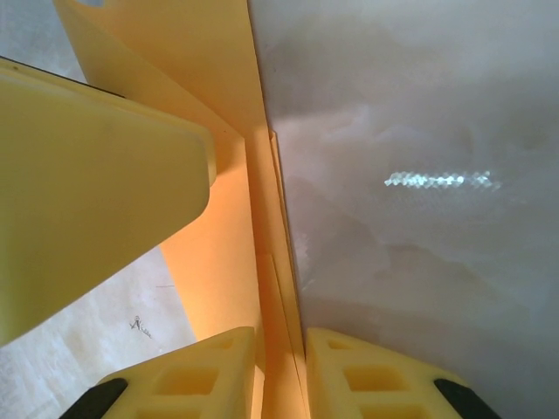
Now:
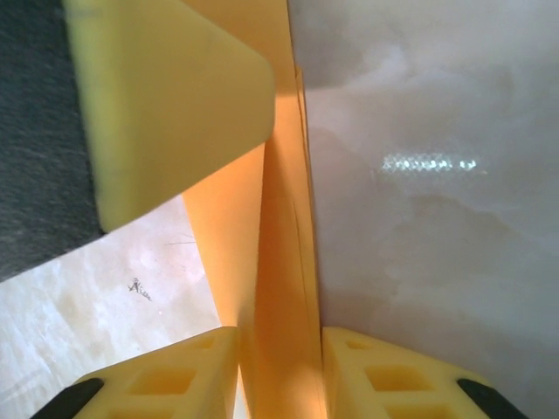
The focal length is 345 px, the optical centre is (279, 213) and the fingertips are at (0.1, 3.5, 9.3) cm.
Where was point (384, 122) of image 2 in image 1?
[358, 173]
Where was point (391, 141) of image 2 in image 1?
[365, 192]
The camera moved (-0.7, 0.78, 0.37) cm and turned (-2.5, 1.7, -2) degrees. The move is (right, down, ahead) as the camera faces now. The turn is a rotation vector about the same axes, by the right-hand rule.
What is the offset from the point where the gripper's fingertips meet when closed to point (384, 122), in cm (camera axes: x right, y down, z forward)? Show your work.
Match in image 1: (358, 173)
Lens distortion: small
With the camera's turn undone = (358, 173) rotated by (2.5, -1.7, 2) degrees = (349, 161)
Shift in y = 161 − 122 = 39 px
Pixels from centre = 161 − 213 = -52 px
Depth = (focal length × move down − pixels from centre × move ahead) / shift = (345 × 0.78 − (-52) × 0.37) / 39 = (269.1 − (-19.24)) / 39 = 288.34 / 39 = 7.4 cm
Right of the camera = (x − centre x) × depth / focal length = (384 − 279) × 7.4 / 345 = 2.3 cm
Down from the camera = (y − centre y) × depth / focal length = (122 − 213) × 7.4 / 345 = -2.0 cm
Offset = (right, down, depth) − fingertips = (2.3, -2.0, 7.4) − (0.1, 3.5, 9.3) = (2.2, -5.5, -1.9) cm
Between the fingers? no
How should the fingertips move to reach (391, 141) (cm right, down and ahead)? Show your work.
Match in image 1: (365, 192)
Lens distortion: small
With the camera's turn undone = (365, 192) rotated by (2.5, -1.7, 2) degrees = (355, 180)
Shift in y = 180 − 141 = 39 px
Pixels from centre = 180 − 213 = -33 px
Depth = (focal length × move down − pixels from centre × move ahead) / shift = (345 × 0.78 − (-33) × 0.37) / 39 = (269.1 − (-12.21)) / 39 = 281.31 / 39 = 7.2 cm
Right of the camera = (x − centre x) × depth / focal length = (391 − 279) × 7.2 / 345 = 2.3 cm
Down from the camera = (y − centre y) × depth / focal length = (141 − 213) × 7.2 / 345 = -1.5 cm
Offset = (right, down, depth) − fingertips = (2.3, -1.5, 7.2) − (0.1, 3.5, 9.3) = (2.2, -5.0, -2.1) cm
Between the fingers? no
